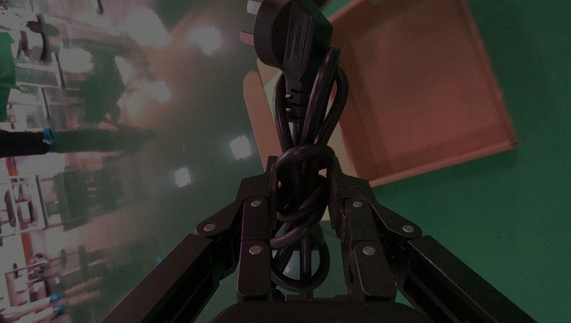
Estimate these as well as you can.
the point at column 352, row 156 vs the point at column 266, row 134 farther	The point at column 266, row 134
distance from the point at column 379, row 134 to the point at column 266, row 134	9.3 inches
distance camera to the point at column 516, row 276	14.4 inches
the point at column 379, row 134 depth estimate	17.6 inches
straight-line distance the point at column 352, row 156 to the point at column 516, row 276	10.0 inches
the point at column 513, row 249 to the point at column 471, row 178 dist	4.0 inches
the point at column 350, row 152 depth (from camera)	16.8 inches
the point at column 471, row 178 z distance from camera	15.0 inches
